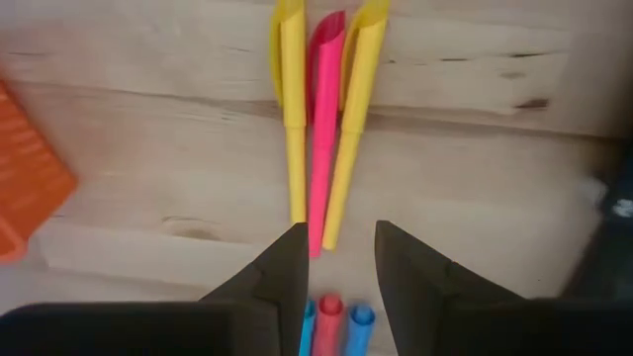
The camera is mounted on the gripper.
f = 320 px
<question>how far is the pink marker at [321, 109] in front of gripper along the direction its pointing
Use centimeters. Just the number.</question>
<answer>6.6</answer>
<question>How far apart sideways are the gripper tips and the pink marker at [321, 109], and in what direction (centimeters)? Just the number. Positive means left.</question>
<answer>0.8</answer>
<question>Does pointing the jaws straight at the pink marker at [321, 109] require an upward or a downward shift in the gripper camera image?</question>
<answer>up</answer>
